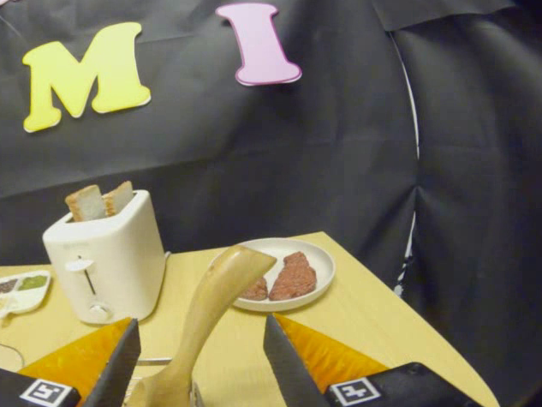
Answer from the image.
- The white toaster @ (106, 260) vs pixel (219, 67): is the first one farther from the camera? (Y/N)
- N
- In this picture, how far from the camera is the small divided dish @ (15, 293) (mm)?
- 320 millimetres
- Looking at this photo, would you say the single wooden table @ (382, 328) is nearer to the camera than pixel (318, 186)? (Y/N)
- Y
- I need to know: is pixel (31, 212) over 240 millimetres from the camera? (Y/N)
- Y
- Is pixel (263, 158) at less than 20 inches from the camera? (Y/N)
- N
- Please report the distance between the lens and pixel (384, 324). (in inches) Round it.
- 13 inches
